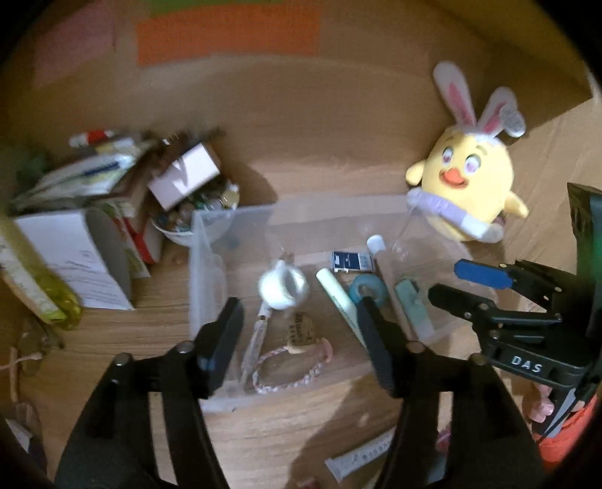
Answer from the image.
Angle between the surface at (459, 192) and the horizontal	62°
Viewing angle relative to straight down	43°
